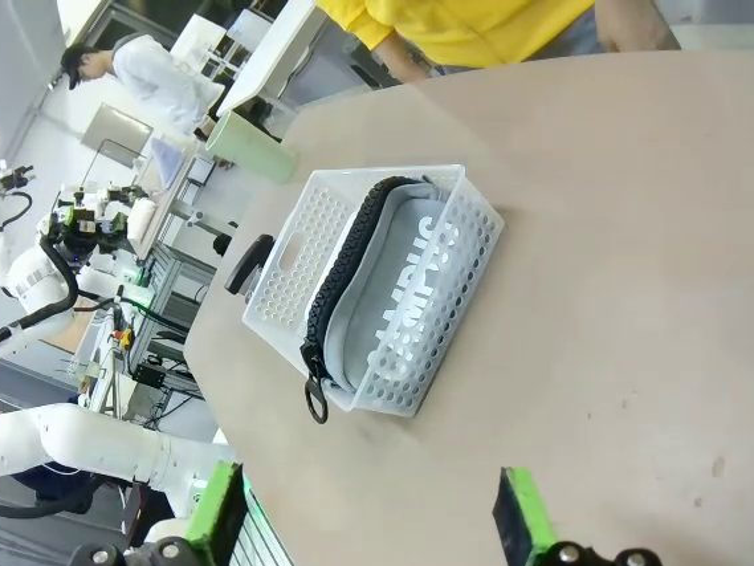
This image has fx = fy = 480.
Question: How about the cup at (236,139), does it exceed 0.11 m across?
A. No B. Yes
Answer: A

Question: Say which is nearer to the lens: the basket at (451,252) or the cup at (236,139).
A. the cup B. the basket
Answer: B

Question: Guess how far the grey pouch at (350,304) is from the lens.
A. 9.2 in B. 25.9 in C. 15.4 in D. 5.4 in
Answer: C

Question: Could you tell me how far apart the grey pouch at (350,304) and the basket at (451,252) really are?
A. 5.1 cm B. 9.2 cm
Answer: B

